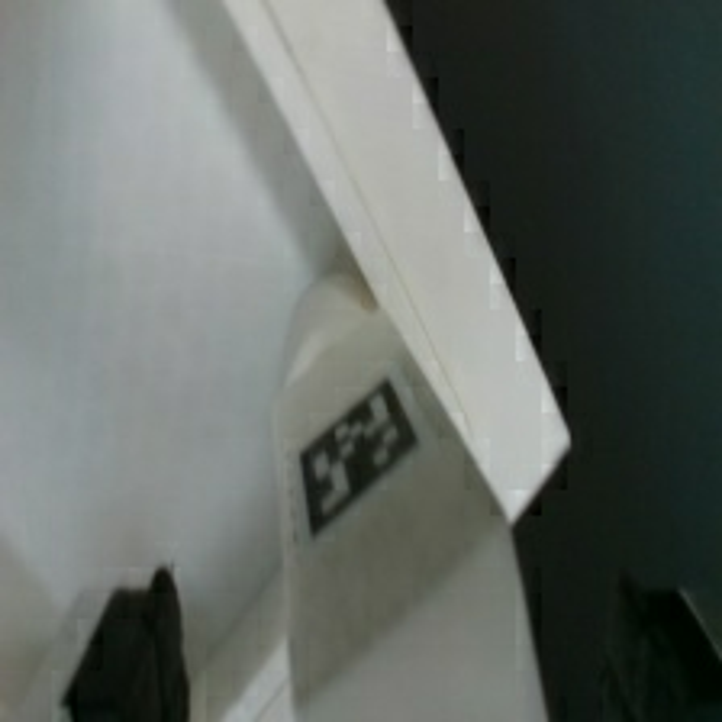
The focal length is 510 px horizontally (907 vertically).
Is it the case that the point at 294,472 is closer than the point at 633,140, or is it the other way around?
the point at 294,472

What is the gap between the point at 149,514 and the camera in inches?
6.55

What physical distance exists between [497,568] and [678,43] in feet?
0.443

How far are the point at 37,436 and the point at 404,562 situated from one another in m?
0.137

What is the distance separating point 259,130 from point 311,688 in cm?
10.3

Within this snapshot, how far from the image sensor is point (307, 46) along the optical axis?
0.385ft

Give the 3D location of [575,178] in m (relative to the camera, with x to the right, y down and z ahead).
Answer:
(0.065, -0.031, 0.160)

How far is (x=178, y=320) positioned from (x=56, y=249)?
0.115ft

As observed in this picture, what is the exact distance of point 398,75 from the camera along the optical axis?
0.120 metres

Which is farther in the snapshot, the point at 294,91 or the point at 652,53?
the point at 652,53

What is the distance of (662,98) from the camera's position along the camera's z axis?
6.16 inches

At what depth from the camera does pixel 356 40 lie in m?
0.118

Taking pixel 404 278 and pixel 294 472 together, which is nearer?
pixel 294 472

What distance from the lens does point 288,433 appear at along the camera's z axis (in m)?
0.115

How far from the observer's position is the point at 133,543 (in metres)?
0.168

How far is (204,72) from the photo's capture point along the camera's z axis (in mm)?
141

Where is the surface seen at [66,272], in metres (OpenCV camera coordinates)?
(-0.087, -0.014, 0.149)

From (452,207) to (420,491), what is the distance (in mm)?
60

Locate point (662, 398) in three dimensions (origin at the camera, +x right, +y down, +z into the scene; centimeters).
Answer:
(10.3, 0.8, 17.7)

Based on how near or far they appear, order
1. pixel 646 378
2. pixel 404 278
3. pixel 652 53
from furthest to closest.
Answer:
pixel 646 378 → pixel 652 53 → pixel 404 278

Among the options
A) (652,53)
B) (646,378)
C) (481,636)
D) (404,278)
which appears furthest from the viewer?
(646,378)

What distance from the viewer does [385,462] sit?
9.0cm
